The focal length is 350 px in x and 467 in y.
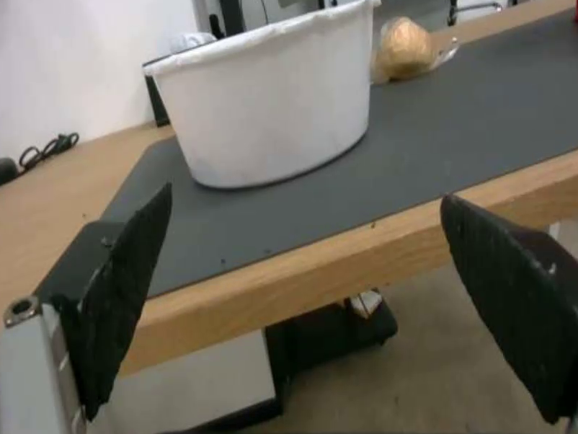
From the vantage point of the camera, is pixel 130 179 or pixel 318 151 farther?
pixel 130 179

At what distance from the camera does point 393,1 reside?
301.4 centimetres

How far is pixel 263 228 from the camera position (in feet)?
0.795

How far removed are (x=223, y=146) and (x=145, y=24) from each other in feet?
1.954

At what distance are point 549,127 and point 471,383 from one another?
952 mm

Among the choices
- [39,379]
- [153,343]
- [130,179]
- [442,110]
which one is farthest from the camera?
[130,179]

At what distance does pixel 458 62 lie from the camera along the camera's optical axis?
495 mm

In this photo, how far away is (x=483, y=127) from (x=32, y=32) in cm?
85.5

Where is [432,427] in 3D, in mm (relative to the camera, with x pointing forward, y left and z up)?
(977, -395, -434)

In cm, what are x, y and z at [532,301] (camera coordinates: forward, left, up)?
(8.3, -5.7, -1.5)

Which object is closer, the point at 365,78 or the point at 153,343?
the point at 153,343

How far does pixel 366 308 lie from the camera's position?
4.092 ft

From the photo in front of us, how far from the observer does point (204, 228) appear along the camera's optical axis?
0.865 feet

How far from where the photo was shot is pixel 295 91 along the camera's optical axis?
26.2 centimetres

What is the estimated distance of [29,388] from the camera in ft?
0.195

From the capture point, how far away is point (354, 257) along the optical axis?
203 millimetres

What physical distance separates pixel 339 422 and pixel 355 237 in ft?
3.104

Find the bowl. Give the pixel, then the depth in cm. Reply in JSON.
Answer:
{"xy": [271, 104], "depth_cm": 26.1}
